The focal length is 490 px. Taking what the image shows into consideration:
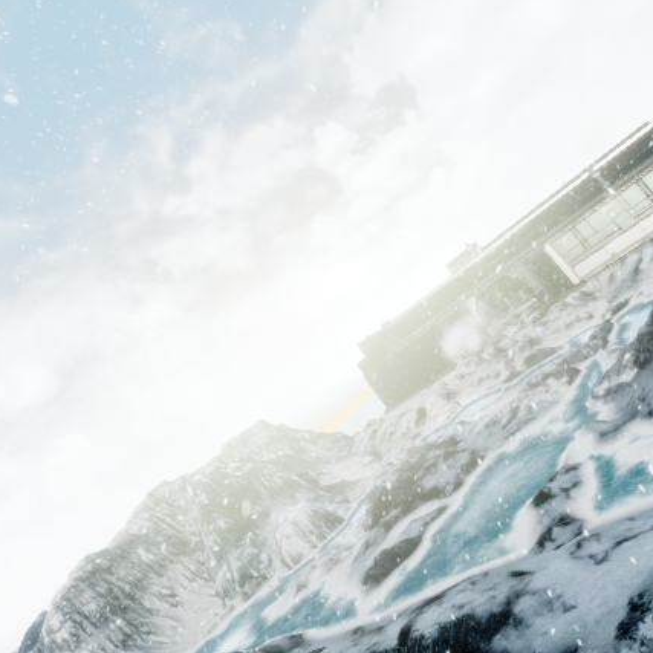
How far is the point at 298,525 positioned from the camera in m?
20.6

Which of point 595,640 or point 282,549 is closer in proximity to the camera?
point 595,640

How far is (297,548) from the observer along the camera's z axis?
19632 mm

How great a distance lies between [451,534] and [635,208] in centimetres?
2028

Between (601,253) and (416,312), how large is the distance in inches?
460

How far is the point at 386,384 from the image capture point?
3335cm

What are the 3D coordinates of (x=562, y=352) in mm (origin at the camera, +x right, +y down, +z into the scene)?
(10112, 1111, 21457)

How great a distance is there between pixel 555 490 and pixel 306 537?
11862 mm

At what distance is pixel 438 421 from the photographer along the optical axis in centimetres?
2463

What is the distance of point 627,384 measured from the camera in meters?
13.1

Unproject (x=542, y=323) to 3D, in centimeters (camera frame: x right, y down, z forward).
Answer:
(1060, -16, 2450)

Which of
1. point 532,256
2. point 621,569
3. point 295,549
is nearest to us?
point 621,569

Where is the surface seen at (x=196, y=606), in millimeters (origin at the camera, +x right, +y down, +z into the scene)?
(-5615, 12041, 21253)

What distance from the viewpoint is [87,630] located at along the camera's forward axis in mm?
19686

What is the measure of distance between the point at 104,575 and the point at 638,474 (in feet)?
71.7

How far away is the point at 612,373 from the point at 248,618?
48.9ft

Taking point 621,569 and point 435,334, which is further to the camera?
point 435,334

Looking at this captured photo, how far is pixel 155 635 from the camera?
20065 millimetres

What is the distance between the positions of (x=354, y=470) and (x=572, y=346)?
1229cm

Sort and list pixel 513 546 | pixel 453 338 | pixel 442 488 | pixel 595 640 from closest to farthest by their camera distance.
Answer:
pixel 595 640, pixel 513 546, pixel 442 488, pixel 453 338

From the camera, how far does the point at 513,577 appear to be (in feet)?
28.9

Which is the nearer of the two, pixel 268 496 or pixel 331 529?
pixel 331 529

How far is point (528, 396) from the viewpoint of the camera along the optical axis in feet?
58.0
